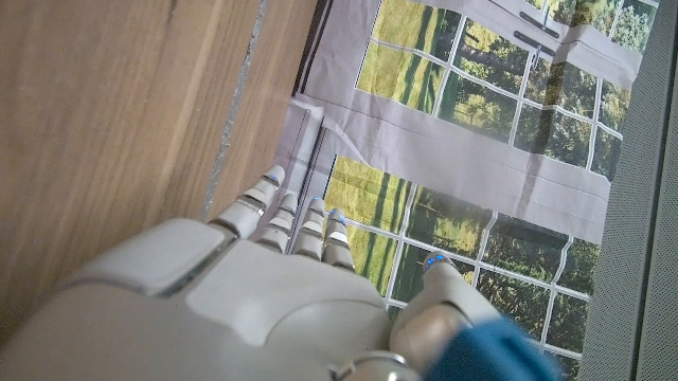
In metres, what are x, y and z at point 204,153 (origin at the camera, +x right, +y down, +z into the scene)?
(-0.133, -0.040, 0.228)

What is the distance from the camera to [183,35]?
16.1cm

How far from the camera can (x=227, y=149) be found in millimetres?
274

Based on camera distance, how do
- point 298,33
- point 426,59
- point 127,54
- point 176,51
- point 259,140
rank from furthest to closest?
point 426,59
point 298,33
point 259,140
point 176,51
point 127,54

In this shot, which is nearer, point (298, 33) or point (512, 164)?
point (298, 33)

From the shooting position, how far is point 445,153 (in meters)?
0.55

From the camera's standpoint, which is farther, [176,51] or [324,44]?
[324,44]

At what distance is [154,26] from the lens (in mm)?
136

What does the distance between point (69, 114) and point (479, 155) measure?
631 mm

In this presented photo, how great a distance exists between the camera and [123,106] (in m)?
0.13

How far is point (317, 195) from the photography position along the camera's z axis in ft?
1.71

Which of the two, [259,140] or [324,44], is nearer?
[259,140]

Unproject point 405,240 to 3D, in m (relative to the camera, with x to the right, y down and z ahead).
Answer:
(0.141, 0.088, 0.536)

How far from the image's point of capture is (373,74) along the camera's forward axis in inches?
21.35

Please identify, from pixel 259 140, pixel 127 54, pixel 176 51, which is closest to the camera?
pixel 127 54

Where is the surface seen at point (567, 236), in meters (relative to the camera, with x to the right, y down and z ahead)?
(0.530, 0.082, 0.560)

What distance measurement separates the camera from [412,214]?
0.54 metres

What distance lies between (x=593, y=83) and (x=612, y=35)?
12.7cm

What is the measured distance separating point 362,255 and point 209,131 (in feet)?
1.26

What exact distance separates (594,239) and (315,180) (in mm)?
674

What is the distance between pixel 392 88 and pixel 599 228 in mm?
579

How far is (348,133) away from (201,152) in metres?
0.35

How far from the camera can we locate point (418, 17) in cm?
55.1
